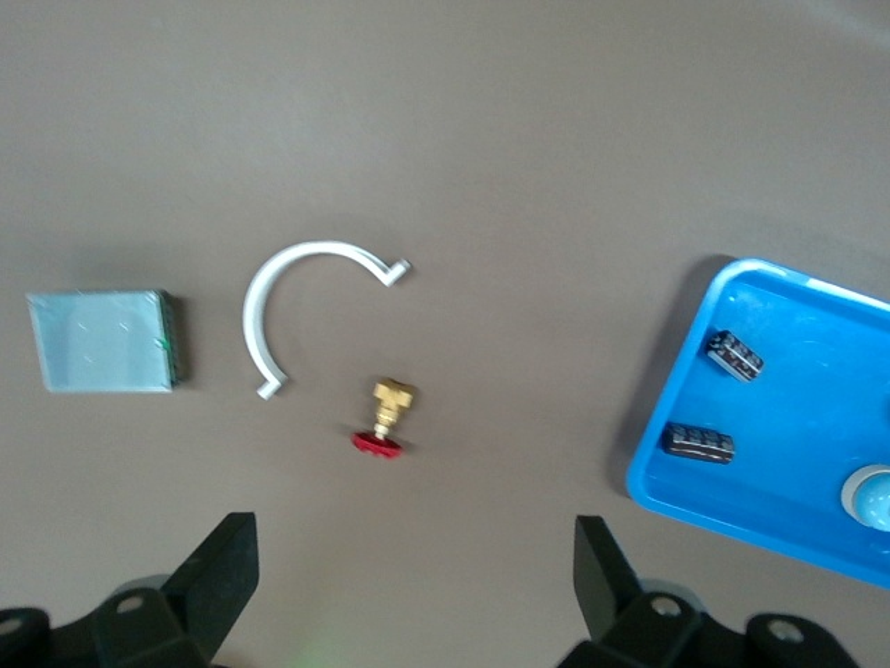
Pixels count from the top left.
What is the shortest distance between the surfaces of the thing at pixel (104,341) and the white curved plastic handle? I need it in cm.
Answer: 7.0 centimeters
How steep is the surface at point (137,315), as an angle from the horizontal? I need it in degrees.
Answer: 1 deg
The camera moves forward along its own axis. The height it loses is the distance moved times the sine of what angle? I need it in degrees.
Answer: 79 deg
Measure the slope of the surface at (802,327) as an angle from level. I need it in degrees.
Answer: 0 deg
